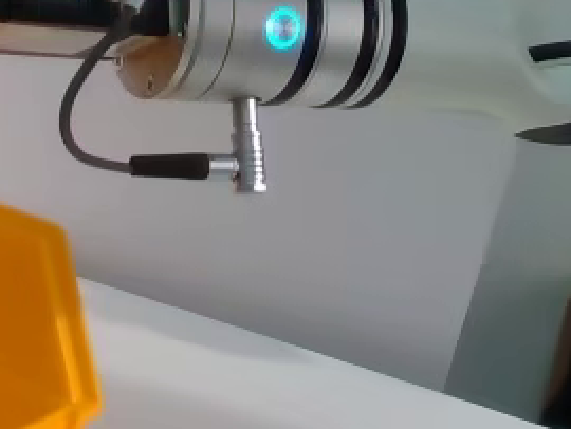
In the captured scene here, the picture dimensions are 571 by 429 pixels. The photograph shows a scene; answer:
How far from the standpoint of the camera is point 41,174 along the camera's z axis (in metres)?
0.865

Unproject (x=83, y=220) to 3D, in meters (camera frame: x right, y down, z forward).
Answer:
(-0.132, 0.004, 0.866)

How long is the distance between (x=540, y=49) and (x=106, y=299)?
1.366 feet

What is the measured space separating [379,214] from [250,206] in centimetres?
8.5

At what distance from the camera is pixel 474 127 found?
2.671 feet

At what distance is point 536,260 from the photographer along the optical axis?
8.910ft

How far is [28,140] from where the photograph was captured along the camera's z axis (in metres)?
0.862

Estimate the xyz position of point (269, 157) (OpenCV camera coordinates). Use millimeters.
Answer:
(-10, -37, 838)

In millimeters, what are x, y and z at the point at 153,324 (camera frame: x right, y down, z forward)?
(-79, 66, 789)

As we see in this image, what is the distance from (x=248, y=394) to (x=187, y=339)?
0.238ft

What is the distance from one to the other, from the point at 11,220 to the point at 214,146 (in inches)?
13.54

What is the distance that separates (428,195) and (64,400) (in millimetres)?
380

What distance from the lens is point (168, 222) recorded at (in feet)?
2.811

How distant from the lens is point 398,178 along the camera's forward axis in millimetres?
827

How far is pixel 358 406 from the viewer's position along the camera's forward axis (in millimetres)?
746

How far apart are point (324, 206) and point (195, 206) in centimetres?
8.5

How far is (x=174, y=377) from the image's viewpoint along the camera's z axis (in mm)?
716

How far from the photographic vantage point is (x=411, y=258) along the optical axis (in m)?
0.836
